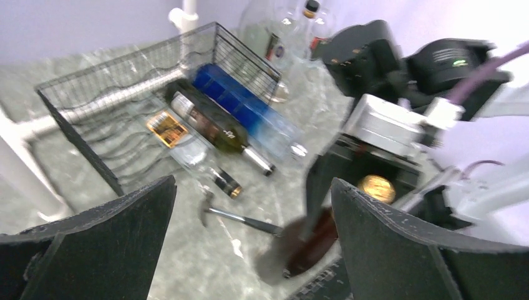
Suppose the picture were reflected as in a mirror. Where would the wine bottle located at (212, 121) sit relative to the gripper, left or right?
Answer: Right
If the image is revealed gradually from the bottom up, which of the black handle located at (263, 226) or the wine bottle located at (212, 121) appears last?
Answer: The wine bottle
